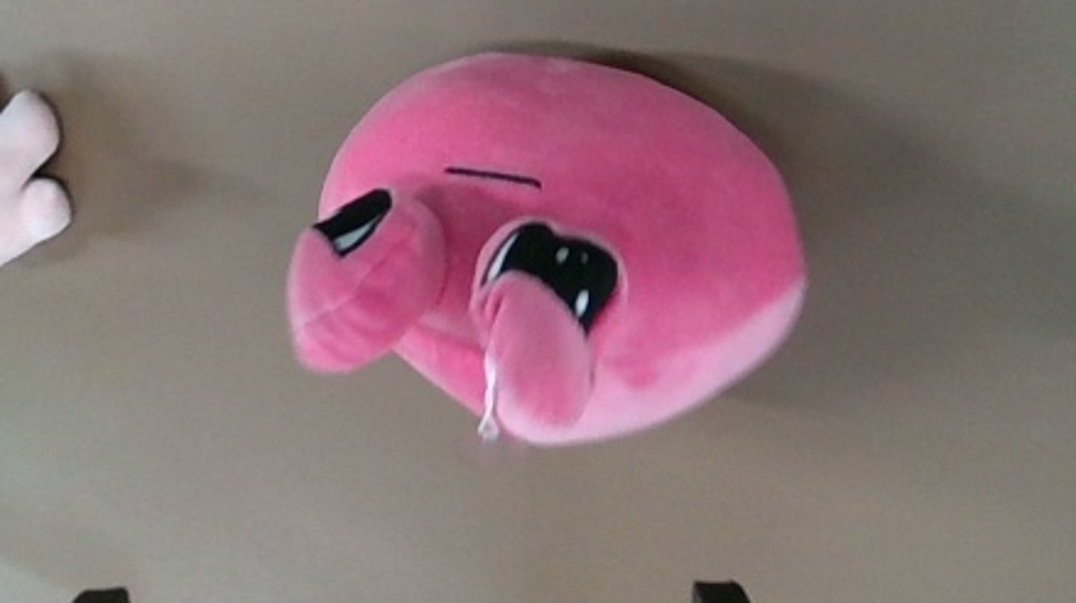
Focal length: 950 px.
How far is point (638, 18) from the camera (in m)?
0.403
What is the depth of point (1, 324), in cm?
71.6
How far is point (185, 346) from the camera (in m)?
0.623
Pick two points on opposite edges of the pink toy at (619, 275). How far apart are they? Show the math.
True span ~ 17.7 cm
Endpoints: (331, 166), (783, 338)
Span in pixels = sqrt((783 - 331)**2 + (338 - 166)**2) = 484 px
